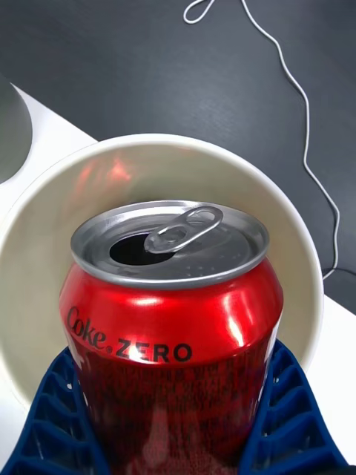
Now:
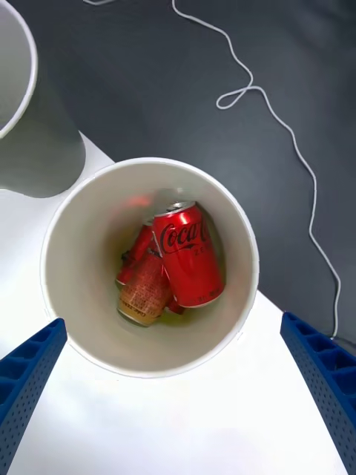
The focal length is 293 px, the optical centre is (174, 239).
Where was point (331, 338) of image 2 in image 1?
[332, 270]
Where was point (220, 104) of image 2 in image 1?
[188, 17]
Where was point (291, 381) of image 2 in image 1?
[323, 357]
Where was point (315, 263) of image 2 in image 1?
[312, 195]
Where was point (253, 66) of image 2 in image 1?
out of view
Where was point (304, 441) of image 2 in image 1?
[340, 412]
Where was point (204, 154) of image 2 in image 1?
[177, 85]
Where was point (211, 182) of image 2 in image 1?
[235, 167]
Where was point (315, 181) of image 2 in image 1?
[307, 102]
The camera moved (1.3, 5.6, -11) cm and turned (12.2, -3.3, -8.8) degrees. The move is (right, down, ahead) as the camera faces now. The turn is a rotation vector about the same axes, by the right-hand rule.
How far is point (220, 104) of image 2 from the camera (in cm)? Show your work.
In image 1: (188, 17)
Lens distortion: too large to triangulate
Depth ≈ 130.2 cm
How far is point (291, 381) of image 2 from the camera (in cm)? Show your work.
In image 1: (323, 357)
Lens distortion: small
Corrected for the turn = (323, 357) rotated by (-12.2, 3.3, 8.8) degrees = (338, 471)
Disparity in y = 471 - 381 = 90 px
Pixels from centre = 471 - 239 = 232 px
Depth = (focal length * move down - pixels from centre * move ahead) / disparity = (293 * 5.6 - 232 * (-11)) / 90 = (1640.8 - (-2552)) / 90 = 4192.8 / 90 = 46.6 cm
